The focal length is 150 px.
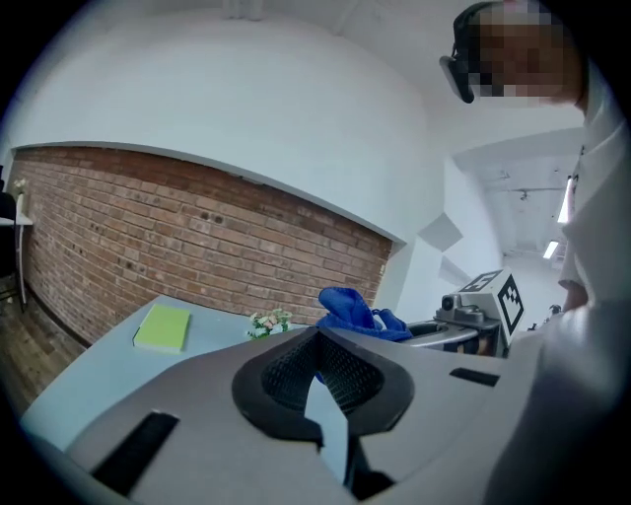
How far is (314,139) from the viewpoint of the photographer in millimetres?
605

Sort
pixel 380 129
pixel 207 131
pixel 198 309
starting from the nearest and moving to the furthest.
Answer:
pixel 207 131, pixel 198 309, pixel 380 129

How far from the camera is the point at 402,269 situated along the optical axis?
0.868 m

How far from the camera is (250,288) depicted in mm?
713

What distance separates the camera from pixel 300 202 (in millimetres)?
759

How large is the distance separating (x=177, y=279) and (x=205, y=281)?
0.150m

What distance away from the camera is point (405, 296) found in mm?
844

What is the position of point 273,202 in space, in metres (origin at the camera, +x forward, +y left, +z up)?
(0.714, 0.209, 0.257)

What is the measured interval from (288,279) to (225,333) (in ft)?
1.299

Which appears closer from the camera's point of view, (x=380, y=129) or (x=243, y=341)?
(x=243, y=341)

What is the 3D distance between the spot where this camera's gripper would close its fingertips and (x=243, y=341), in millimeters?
581

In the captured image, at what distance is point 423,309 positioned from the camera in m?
0.942

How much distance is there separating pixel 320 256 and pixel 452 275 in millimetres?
1629

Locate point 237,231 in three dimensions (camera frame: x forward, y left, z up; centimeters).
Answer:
(66.8, 37.6, 10.9)

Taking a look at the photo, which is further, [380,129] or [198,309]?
[380,129]

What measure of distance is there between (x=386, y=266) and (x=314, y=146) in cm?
87.1

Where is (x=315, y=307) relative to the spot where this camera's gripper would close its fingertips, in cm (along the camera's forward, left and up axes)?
(73.8, 0.3, -26.0)

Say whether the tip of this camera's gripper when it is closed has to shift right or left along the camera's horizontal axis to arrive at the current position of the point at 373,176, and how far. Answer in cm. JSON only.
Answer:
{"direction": "right", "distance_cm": 30.9}

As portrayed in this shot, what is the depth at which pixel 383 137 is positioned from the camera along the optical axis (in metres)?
0.737

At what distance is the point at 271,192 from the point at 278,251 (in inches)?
11.72

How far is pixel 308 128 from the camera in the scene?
0.589m

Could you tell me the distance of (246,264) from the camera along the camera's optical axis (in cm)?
69.9

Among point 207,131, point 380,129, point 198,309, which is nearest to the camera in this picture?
point 207,131

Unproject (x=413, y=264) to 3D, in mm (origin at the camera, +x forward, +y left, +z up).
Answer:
(843, -621, -69)

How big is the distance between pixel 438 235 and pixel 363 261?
0.548 metres

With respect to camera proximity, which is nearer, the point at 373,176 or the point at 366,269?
the point at 373,176

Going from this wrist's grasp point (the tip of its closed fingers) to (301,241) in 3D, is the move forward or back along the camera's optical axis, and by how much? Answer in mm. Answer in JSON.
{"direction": "forward", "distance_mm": 674}
